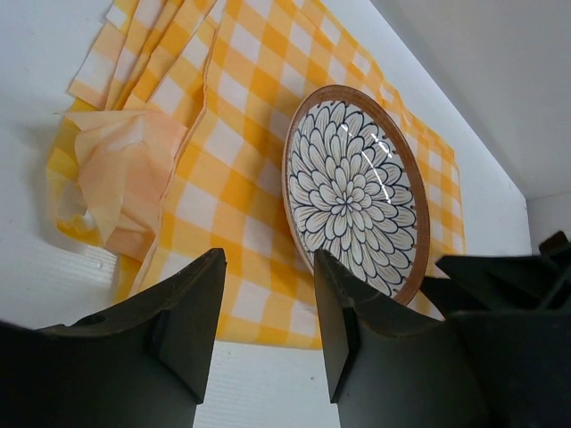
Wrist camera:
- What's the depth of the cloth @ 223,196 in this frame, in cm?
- Approximately 23.9 centimetres
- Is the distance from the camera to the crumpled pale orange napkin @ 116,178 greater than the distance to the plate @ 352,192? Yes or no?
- No
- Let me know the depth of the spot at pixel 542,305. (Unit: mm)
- Approximately 270 millimetres
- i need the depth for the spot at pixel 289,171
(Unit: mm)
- Approximately 272 millimetres
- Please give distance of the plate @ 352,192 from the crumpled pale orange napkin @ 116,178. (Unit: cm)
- Approximately 22.0 centimetres
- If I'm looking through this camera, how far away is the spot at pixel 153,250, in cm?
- Approximately 18.9 centimetres
